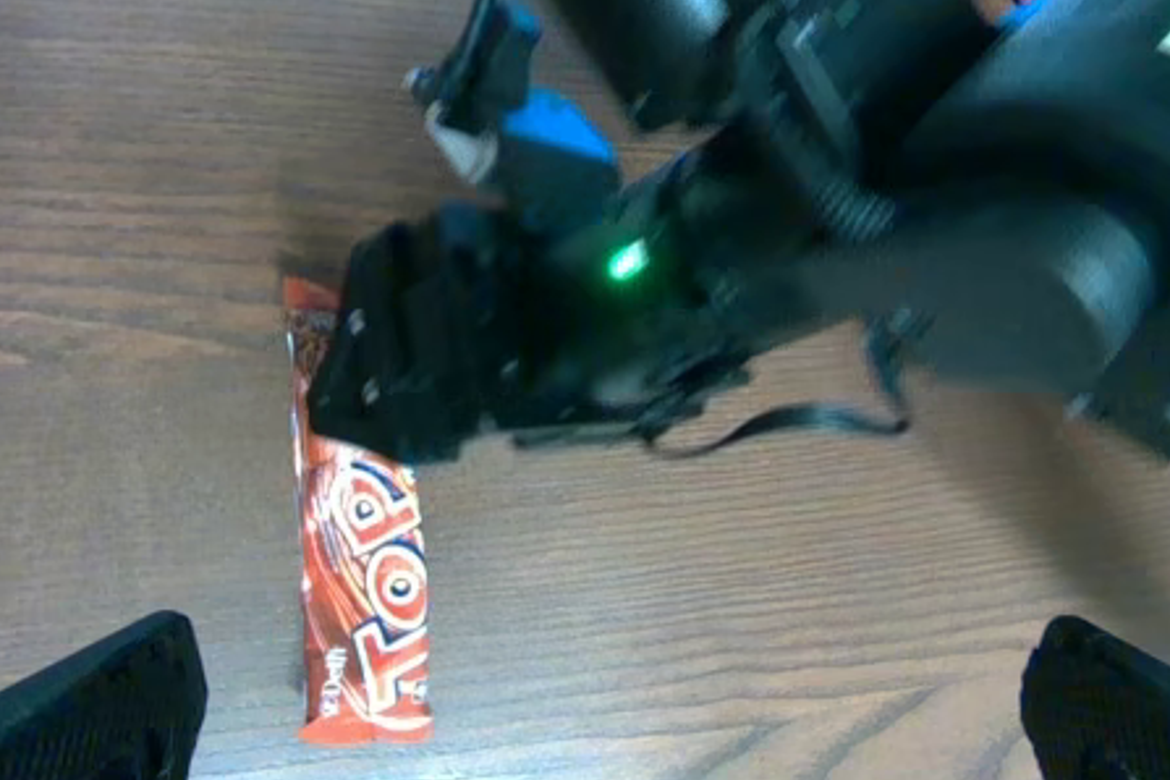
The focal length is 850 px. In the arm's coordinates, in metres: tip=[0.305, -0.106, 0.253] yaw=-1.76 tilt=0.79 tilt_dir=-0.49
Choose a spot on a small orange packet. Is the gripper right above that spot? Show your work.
Small orange packet: pixel (354, 488)
Going straight down, the gripper lands at: (420, 630)
Offset right in the image ≈ -0.028 m
Offset up in the image ≈ 0.052 m
Image right, in the arm's axes = (cos(yaw), sin(yaw)) = (cos(-1.76), sin(-1.76)) = (-0.188, -0.982)
Image up, in the arm's axes = (-sin(yaw), cos(yaw)) = (0.982, -0.188)
Move = offset right * image right + offset up * image up = -0.028 * (-0.188, -0.982) + 0.052 * (0.982, -0.188) = (0.056, 0.018) m
Goal = tip + move = (0.305, -0.106) + (0.056, 0.018) = (0.361, -0.088) m
Distance to move = sqrt(0.056^2 + 0.018^2) = 0.059 m
Lined up (within 0.02 m)? 0.059 >= 0.02, so no
